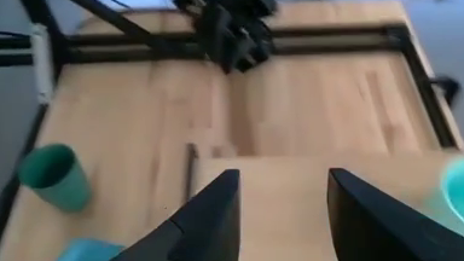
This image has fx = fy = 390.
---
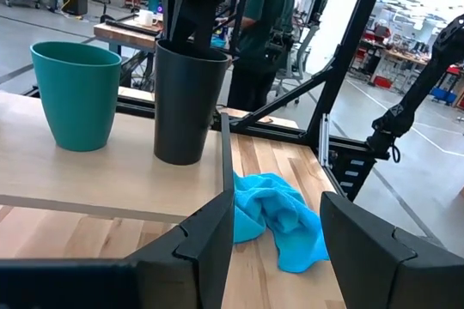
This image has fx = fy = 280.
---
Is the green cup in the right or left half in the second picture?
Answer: left
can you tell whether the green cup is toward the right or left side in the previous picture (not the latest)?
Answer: left
